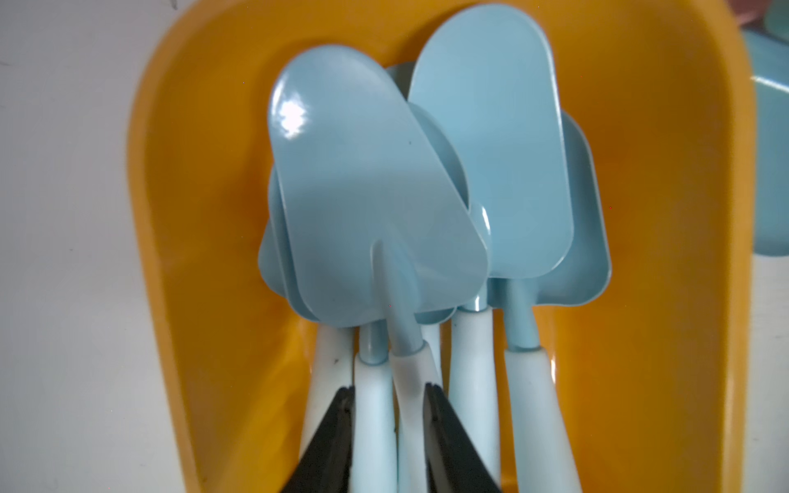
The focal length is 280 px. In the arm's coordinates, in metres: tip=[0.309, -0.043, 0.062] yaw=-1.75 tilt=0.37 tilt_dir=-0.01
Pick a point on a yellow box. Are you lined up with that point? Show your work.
Yellow box: at (641, 213)
Where the gripper would land: (391, 382)
Offset right in the image ≈ 0.082 m
Offset up in the image ≈ 0.058 m
Image right, in the arm's axes = (cos(yaw), sin(yaw)) = (cos(-1.75), sin(-1.75)) = (-0.178, -0.984)
Image up, in the arm's axes = (-sin(yaw), cos(yaw)) = (0.984, -0.178)
Move = offset right × image right + offset up × image up = 0.082 × (-0.178, -0.984) + 0.058 × (0.984, -0.178) = (0.042, -0.091) m
Goal = tip + move = (0.309, -0.043) + (0.042, -0.091) = (0.351, -0.134) m
Distance to move = √(0.042² + (-0.091)²) = 0.100 m
Lined up (within 0.02 m)? 0.100 ≥ 0.02, so no
